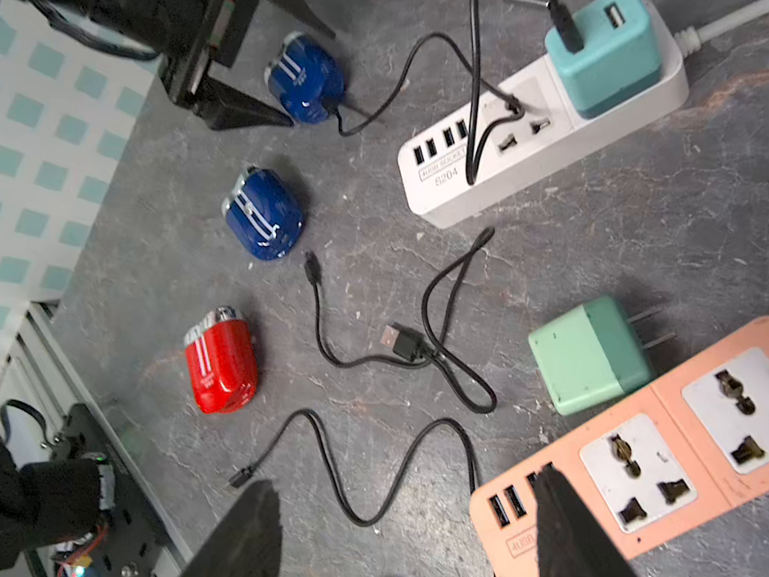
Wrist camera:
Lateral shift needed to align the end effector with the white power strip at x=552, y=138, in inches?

right 3.1 inches

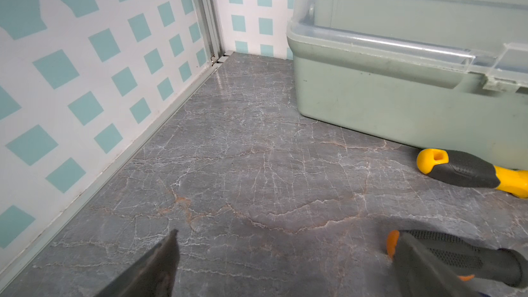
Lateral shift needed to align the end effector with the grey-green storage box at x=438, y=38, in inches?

right 4.7 inches

